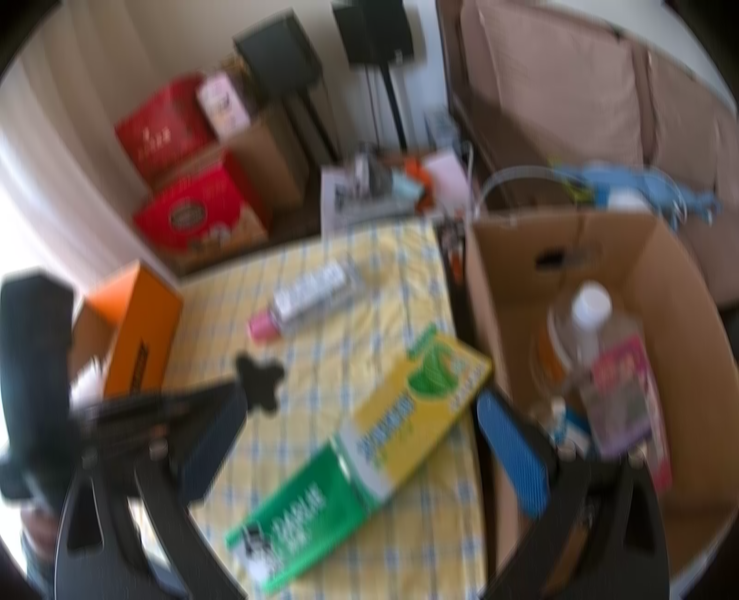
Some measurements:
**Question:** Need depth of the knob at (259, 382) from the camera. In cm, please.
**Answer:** 16.6 cm

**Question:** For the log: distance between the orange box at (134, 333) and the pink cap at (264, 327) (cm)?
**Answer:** 17.4 cm

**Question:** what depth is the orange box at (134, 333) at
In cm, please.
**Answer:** 25.6 cm

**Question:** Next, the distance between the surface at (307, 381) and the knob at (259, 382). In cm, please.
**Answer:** 8.6 cm

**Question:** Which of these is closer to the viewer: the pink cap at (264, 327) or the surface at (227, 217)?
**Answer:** the pink cap at (264, 327)

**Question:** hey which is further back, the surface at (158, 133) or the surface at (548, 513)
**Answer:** the surface at (158, 133)

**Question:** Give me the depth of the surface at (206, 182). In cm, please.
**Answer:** 52.2 cm

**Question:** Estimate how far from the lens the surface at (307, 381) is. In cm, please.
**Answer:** 24.8 cm

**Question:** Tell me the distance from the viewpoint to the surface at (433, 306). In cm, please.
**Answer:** 25.5 cm

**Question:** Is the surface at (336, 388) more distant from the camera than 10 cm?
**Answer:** yes

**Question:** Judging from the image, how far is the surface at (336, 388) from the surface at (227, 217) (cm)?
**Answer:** 56.3 cm

